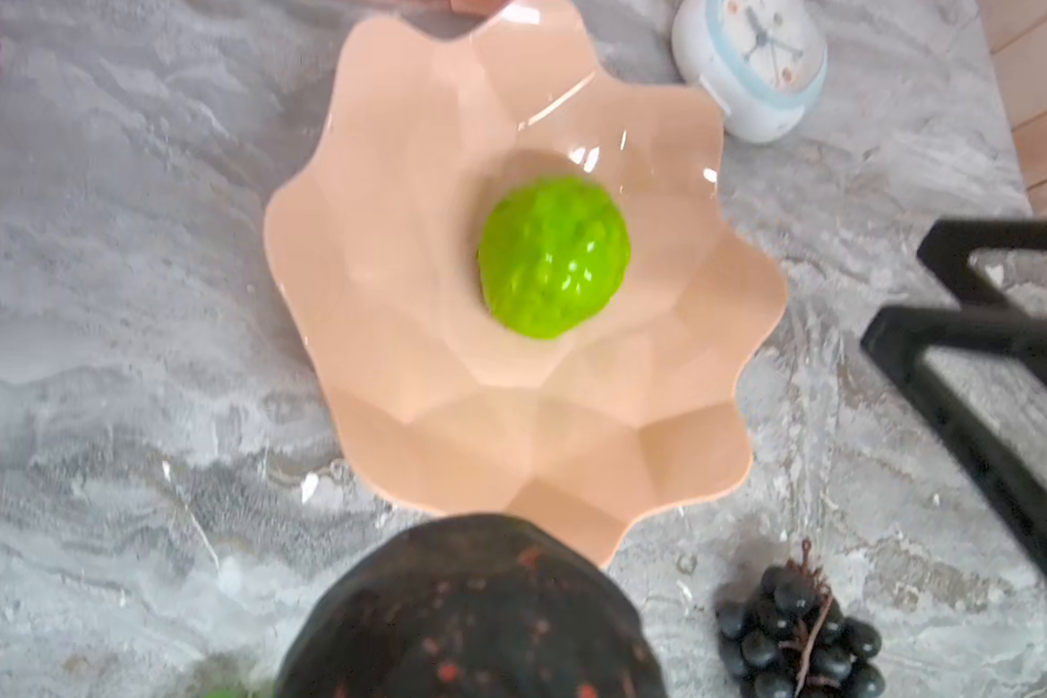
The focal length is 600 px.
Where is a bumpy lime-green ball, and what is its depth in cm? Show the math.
Position in the image: (555, 241)
Edge pixels: (483, 291), (622, 217)
Apparent size = sqrt((622 - 483)^2 + (291 - 217)^2) = 157 px
Actual size: about 7.2 cm
Distance from the camera = focal length * actual size / apparent size = 600 * 7.2 / 157 = 27.5 cm
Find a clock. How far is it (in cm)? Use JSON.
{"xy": [747, 36], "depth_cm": 38.5}
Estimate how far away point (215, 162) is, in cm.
29.4
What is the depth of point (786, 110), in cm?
37.8
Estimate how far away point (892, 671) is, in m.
0.391
